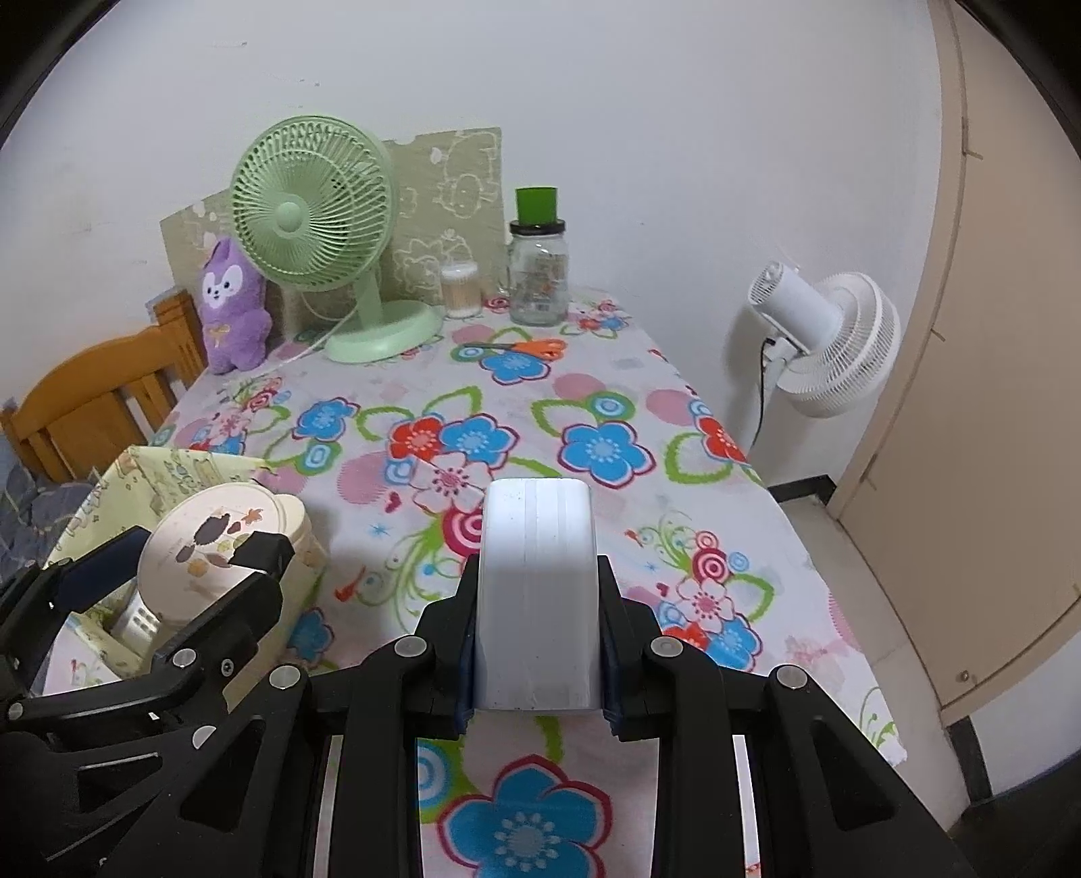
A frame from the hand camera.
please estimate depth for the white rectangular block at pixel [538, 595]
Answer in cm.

Approximately 8.7 cm.

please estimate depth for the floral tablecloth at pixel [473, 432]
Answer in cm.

Approximately 37.2 cm.

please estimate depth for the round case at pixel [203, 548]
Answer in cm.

Approximately 11.7 cm.

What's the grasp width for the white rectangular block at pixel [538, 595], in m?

It measures about 0.027 m.

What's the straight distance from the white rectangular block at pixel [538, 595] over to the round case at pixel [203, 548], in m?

I'd say 0.129 m.

